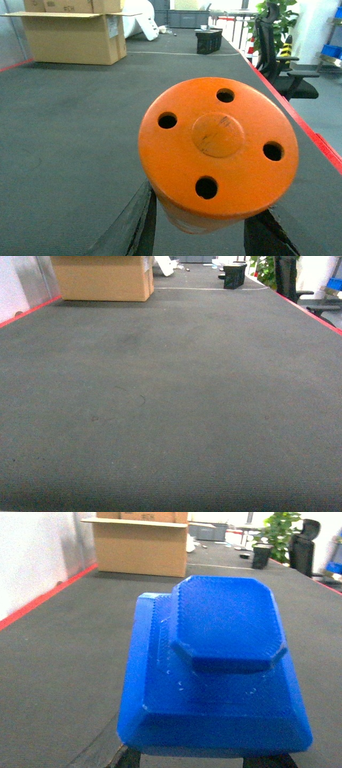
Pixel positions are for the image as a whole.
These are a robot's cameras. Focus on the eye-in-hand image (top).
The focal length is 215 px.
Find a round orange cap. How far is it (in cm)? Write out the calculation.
Position in the image: (219, 154)
Opposite edges: (184, 81), (251, 215)
Size in the image = sqrt((251 - 184)^2 + (215 - 81)^2) = 150 px
Physical size ≈ 4.6 cm
Depth = focal length * physical size / size in the image = 215 * 4.6 / 150 = 6.6 cm
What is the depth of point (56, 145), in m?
0.519
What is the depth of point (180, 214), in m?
0.069
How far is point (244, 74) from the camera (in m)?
1.047
